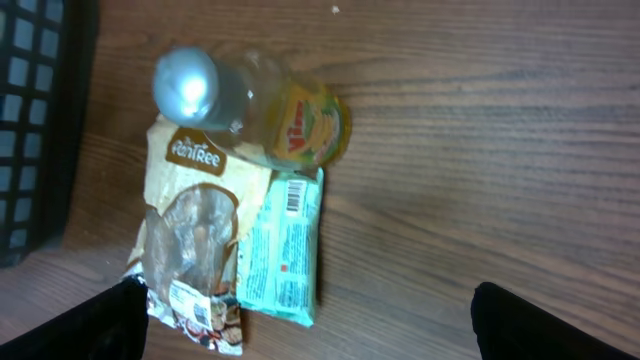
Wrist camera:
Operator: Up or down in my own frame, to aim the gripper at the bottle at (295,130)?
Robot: Up
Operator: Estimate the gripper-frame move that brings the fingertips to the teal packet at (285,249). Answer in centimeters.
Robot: Left: 2.7 cm; down: 9.2 cm; forward: 14.5 cm
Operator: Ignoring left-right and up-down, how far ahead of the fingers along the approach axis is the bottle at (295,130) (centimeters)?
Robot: 10.0 cm
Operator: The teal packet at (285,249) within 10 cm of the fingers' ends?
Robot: Nope
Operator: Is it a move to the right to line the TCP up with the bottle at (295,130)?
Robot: Nope
